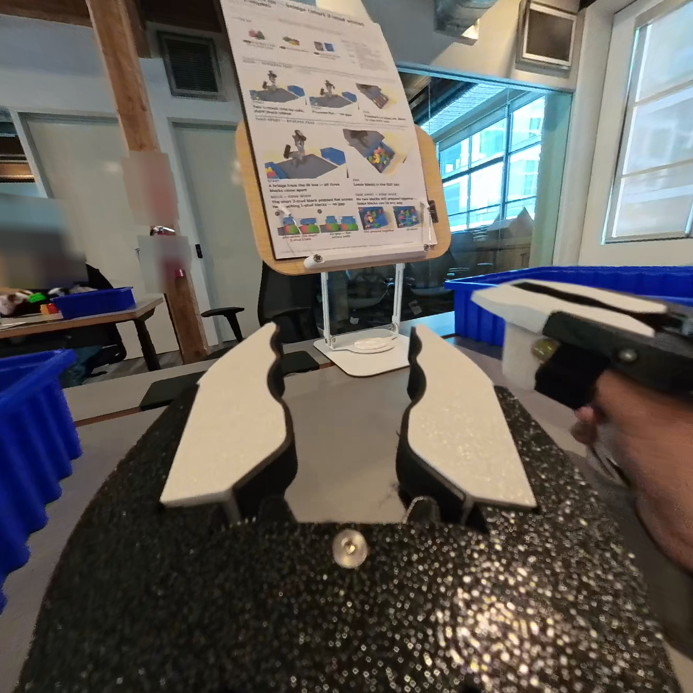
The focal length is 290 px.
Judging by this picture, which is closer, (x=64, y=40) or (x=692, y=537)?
(x=692, y=537)

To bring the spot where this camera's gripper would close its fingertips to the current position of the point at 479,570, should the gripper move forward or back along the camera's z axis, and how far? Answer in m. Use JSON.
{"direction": "back", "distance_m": 0.097}

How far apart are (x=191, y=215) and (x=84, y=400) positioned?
3434mm

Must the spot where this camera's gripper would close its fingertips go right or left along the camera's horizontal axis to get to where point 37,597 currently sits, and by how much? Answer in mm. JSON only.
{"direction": "left", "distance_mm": 175}

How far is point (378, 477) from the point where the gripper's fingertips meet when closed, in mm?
141

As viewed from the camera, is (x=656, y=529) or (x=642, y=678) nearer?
(x=642, y=678)

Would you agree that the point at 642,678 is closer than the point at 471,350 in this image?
Yes

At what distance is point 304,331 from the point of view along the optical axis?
1423 millimetres

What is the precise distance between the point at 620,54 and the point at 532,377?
4978 millimetres

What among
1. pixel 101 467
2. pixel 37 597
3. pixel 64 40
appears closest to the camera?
pixel 37 597

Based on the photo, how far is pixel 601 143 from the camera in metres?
3.31

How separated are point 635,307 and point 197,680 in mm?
237

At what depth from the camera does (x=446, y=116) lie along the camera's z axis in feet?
13.91

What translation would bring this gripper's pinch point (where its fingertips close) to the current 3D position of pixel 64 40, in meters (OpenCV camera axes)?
(-2.465, -2.667, 2.396)

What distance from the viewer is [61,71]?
258.1cm

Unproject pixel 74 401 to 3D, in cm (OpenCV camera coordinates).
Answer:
(-40.1, 8.2, 42.8)

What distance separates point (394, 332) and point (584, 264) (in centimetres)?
437.2

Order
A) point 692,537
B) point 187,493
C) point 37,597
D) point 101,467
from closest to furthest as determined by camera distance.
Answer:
point 187,493 < point 692,537 < point 37,597 < point 101,467

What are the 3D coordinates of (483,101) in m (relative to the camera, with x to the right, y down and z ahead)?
(1.829, -3.275, 3.893)

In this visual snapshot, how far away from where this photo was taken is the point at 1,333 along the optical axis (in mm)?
1209

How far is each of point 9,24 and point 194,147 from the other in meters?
1.45

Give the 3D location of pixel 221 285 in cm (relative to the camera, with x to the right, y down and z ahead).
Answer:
(-152.7, -74.7, 355.0)

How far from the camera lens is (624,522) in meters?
0.17

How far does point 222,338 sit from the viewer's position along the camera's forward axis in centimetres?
372.5

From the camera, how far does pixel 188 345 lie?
7.614 ft

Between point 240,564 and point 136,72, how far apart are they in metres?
2.85

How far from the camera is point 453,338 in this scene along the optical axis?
0.54m
